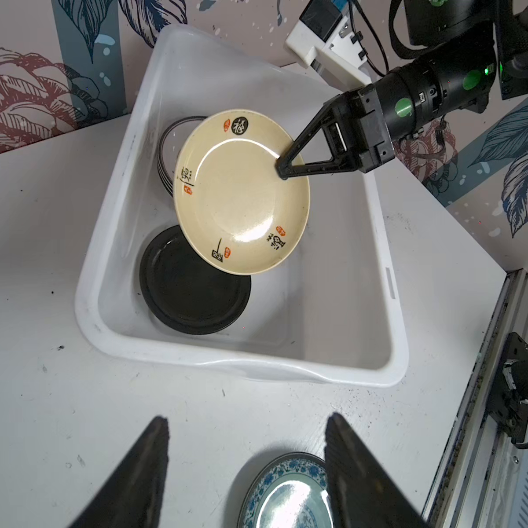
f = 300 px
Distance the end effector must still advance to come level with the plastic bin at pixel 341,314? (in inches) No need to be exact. Approx. 10 in.
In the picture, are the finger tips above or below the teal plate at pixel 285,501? The finger tips appear above the teal plate at pixel 285,501 in the picture.
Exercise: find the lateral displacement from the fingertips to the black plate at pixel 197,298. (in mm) Maybe 61 mm to the left.
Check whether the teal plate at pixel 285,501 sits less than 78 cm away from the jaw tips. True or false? true
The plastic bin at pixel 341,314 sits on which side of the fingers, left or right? Right, no doubt.
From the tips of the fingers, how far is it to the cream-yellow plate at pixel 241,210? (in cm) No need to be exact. About 24 cm straight-line.
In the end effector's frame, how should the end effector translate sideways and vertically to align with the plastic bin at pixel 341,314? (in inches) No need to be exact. The gripper should go 5 in to the right and 6 in down.
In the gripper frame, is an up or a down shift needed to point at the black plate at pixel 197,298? To aim directly at the black plate at pixel 197,298, the end effector must shift, in its own frame, down.
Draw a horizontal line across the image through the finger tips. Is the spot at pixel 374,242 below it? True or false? False.
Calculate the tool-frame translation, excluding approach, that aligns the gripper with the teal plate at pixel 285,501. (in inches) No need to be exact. Aligning the claw with the teal plate at pixel 285,501 in the tool frame takes 2 in to the right and 12 in down.
